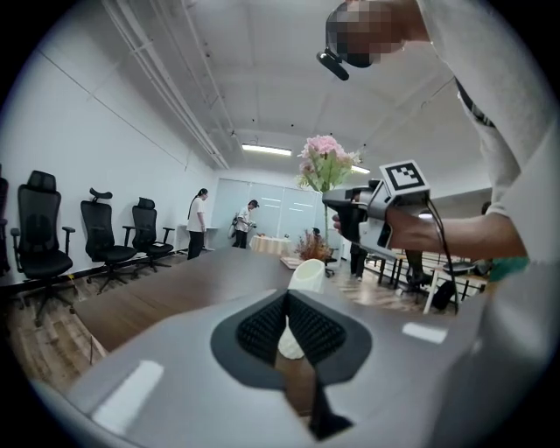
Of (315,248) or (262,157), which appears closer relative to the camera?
(315,248)

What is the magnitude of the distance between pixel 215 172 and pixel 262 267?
4224 millimetres

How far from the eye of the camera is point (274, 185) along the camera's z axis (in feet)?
13.234

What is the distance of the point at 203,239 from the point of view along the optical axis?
2421mm

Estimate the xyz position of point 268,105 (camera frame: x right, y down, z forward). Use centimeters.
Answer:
(-32.9, -270.3, 243.0)

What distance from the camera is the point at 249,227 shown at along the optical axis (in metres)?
3.740

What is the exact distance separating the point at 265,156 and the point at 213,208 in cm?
238.9

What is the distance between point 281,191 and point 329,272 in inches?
106.97

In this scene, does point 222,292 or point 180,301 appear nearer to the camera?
point 180,301

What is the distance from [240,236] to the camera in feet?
11.784

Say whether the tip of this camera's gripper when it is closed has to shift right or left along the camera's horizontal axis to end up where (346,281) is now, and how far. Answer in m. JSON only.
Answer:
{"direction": "right", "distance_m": 1.455}

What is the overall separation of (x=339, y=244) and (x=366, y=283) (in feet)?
5.370

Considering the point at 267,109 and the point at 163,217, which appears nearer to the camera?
the point at 163,217

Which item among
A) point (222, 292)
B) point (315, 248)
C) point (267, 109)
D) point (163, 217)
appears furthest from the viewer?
point (267, 109)

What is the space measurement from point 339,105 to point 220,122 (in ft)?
9.811

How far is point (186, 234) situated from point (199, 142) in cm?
231.3

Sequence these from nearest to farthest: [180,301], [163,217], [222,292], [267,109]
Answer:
[180,301] → [222,292] → [163,217] → [267,109]

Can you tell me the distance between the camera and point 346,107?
2.131 meters

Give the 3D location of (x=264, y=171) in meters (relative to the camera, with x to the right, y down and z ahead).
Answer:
(-0.571, -1.643, 4.049)

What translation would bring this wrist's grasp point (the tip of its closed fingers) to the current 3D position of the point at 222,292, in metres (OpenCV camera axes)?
(-0.216, 0.189, 0.297)

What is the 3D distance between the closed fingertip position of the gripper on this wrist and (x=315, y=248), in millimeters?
603

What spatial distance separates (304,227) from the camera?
4006 millimetres

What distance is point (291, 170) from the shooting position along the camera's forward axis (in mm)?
4123

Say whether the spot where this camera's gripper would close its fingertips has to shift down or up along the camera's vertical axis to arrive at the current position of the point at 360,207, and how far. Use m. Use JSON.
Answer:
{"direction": "up", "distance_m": 0.081}

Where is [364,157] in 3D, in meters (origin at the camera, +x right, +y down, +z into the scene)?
(2.456, -1.991, 3.363)

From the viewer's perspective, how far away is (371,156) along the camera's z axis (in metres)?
3.240

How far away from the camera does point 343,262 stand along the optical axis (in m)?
4.801
